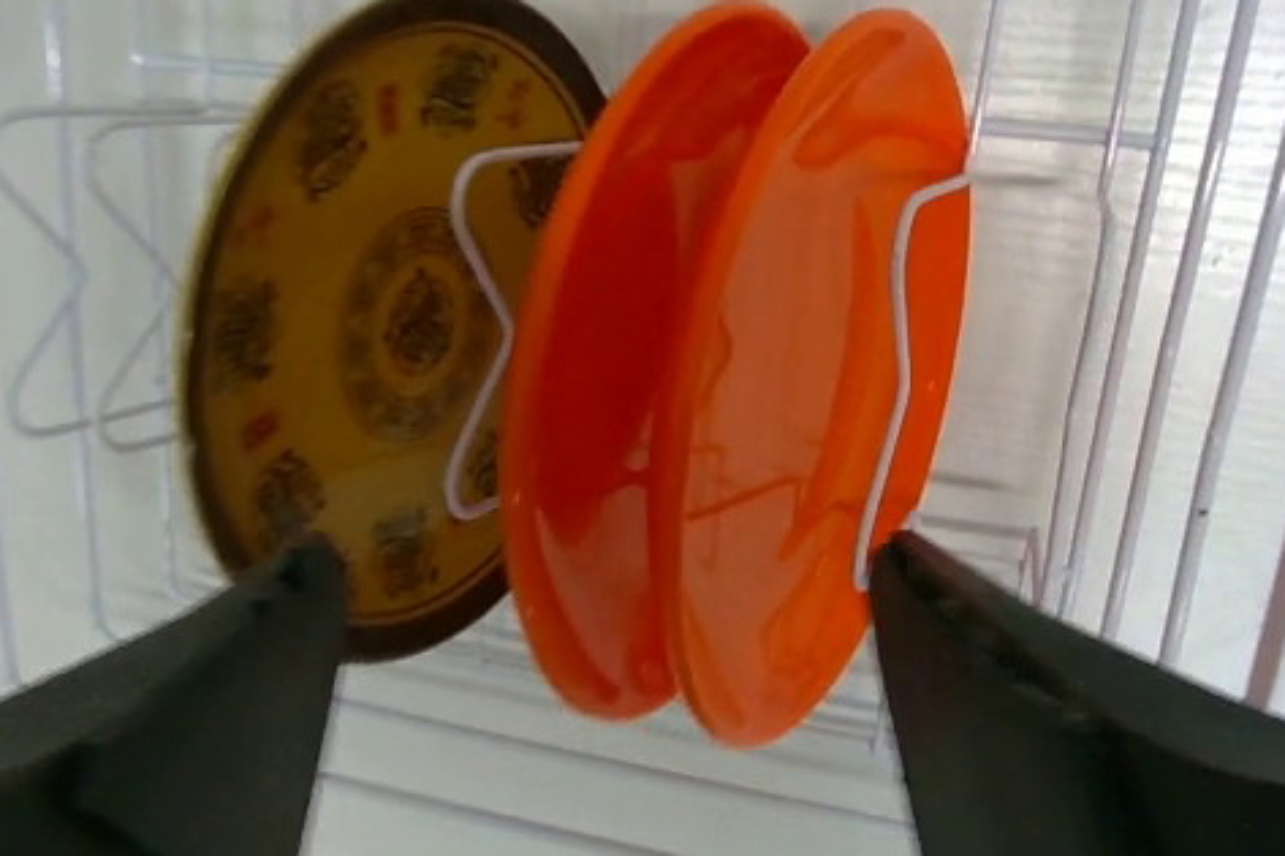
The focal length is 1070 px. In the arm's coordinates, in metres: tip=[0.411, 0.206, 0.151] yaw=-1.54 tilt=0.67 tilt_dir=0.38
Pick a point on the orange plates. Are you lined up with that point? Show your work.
Orange plates: at (756, 381)
Spot straight below the gripper: (641, 506)
Gap right in the image ~ 0.014 m
Gap up in the image ~ 0.016 m
Image right, in the arm's axes = (cos(yaw), sin(yaw)) = (cos(-1.54), sin(-1.54)) = (0.031, -1.000)
Image up, in the arm's axes = (-sin(yaw), cos(yaw)) = (1.000, 0.031)
Move = gap right * image right + gap up * image up = 0.014 * (0.031, -1.000) + 0.016 * (1.000, 0.031) = (0.016, -0.014) m
New position = tip + move = (0.411, 0.206) + (0.016, -0.014) = (0.427, 0.192) m
Distance to move = sqrt(0.016**2 + (-0.014)**2) = 0.021 m
Lined up (within 0.02 m)? 0.021 >= 0.02, so no
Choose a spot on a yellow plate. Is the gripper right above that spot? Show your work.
Yellow plate: at (349, 324)
Spot straight below the gripper: (641, 506)
Gap right in the image ~ -0.075 m
Gap up in the image ~ 0.019 m
Image right, in the arm's axes = (cos(yaw), sin(yaw)) = (cos(-1.54), sin(-1.54)) = (0.031, -1.000)
Image up, in the arm's axes = (-sin(yaw), cos(yaw)) = (1.000, 0.031)
Move = gap right * image right + gap up * image up = -0.075 * (0.031, -1.000) + 0.019 * (1.000, 0.031) = (0.017, 0.076) m
New position = tip + move = (0.411, 0.206) + (0.017, 0.076) = (0.428, 0.282) m
Distance to move = sqrt(0.017**2 + 0.076**2) = 0.078 m
Lined up (within 0.02 m)? 0.078 >= 0.02, so no
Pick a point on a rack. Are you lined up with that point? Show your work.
Rack: at (1150, 139)
Spot straight below the gripper: (641, 506)
Gap right in the image ~ 0.097 m
Gap up in the image ~ 0.057 m
Image right, in the arm's axes = (cos(yaw), sin(yaw)) = (cos(-1.54), sin(-1.54)) = (0.031, -1.000)
Image up, in the arm's axes = (-sin(yaw), cos(yaw)) = (1.000, 0.031)
Move = gap right * image right + gap up * image up = 0.097 * (0.031, -1.000) + 0.057 * (1.000, 0.031) = (0.060, -0.095) m
New position = tip + move = (0.411, 0.206) + (0.060, -0.095) = (0.471, 0.111) m
Distance to move = sqrt(0.060**2 + (-0.095)**2) = 0.112 m
Lined up (within 0.02 m)? 0.112 >= 0.02, so no
